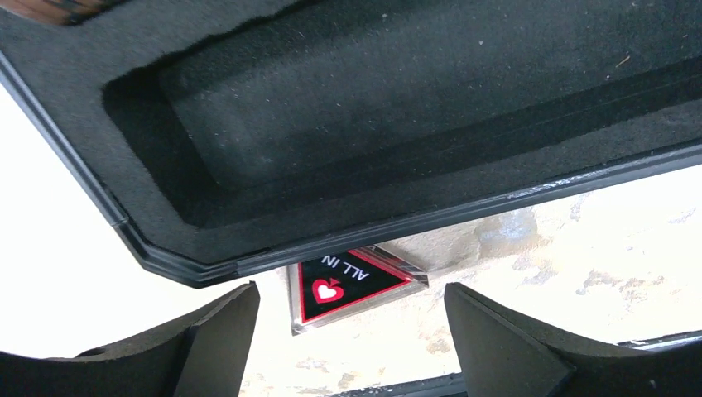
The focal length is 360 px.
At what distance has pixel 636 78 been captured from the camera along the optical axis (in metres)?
0.090

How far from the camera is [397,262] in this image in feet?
0.516

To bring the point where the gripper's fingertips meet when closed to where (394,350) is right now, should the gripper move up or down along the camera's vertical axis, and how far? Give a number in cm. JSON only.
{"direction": "down", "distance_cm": 4.2}

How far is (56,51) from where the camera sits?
72mm

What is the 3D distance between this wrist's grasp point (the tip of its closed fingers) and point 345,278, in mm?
12

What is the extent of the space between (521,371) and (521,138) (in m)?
0.054

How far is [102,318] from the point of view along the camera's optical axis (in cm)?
18.6

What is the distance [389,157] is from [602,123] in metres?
0.050

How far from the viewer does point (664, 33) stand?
0.284ft

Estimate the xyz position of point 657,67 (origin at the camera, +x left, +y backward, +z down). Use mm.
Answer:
(-77, -90, -35)

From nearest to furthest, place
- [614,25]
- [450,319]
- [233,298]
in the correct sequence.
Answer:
[614,25] < [233,298] < [450,319]

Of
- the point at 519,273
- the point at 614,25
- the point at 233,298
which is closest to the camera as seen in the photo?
the point at 614,25

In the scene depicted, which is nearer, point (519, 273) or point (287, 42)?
point (287, 42)

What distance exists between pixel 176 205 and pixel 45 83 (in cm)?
3.7

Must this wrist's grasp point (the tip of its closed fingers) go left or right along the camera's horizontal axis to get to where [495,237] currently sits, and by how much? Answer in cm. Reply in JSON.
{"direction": "right", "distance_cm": 6.1}

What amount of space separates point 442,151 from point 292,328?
13.1 cm

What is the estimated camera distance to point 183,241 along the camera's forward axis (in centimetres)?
9.6

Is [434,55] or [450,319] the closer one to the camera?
[434,55]

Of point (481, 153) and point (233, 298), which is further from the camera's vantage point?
point (233, 298)

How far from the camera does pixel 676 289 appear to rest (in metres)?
0.161

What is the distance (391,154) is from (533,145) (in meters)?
0.036

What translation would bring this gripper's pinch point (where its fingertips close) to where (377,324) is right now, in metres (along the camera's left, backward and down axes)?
(-0.012, -0.034, 0.025)

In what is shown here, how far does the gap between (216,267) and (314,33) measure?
67 mm

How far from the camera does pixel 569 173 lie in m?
0.082

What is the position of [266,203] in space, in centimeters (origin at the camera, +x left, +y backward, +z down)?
(2.5, -9.7, 0.0)

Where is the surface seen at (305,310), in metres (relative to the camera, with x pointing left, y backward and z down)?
(0.024, -0.168, 0.050)

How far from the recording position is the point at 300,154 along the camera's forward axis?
106mm
